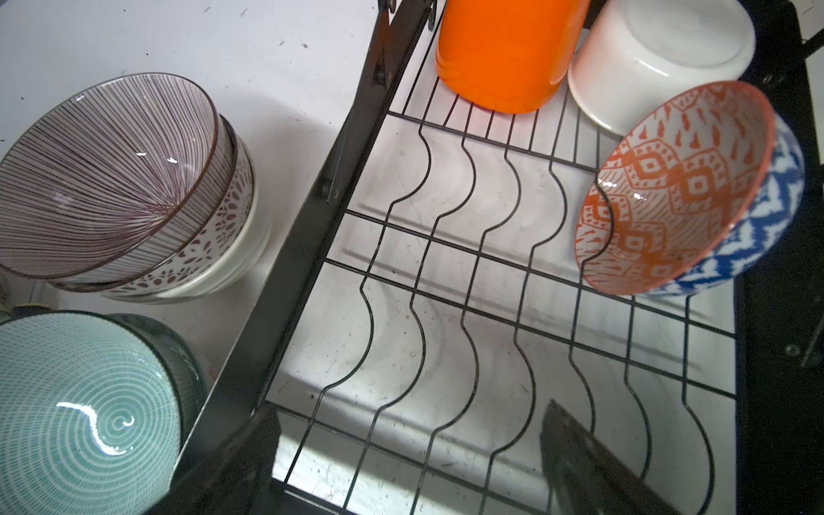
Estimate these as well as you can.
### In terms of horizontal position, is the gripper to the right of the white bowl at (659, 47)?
No

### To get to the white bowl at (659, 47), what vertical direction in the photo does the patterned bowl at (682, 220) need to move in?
Up

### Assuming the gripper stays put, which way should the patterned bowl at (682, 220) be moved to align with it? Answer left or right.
Left

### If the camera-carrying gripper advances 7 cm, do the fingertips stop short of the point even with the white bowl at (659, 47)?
Yes

